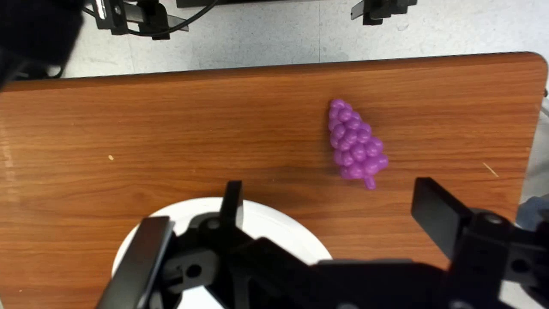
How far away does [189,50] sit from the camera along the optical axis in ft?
3.225

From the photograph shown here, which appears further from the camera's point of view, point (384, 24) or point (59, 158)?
point (384, 24)

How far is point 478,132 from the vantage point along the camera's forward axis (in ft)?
0.915

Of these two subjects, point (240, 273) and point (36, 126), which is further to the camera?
point (36, 126)

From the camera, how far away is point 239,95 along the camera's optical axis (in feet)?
0.931

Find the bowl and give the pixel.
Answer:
[279, 228]

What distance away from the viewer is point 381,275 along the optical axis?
0.090 m

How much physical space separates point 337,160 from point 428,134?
0.299 feet

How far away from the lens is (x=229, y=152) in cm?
30.2

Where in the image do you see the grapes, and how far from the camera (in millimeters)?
[356,143], 250 millimeters

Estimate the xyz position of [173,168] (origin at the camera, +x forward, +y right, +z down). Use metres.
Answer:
(0.311, -0.101, 0.012)

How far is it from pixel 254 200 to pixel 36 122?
0.224m

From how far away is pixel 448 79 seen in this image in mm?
267

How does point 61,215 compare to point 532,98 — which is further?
point 61,215

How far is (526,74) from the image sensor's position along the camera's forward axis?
0.853 ft

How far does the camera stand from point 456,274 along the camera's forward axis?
80mm

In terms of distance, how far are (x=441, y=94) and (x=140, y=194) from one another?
301 mm

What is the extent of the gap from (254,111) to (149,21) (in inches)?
6.24

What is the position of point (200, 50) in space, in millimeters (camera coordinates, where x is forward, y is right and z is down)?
(979, -232, -328)
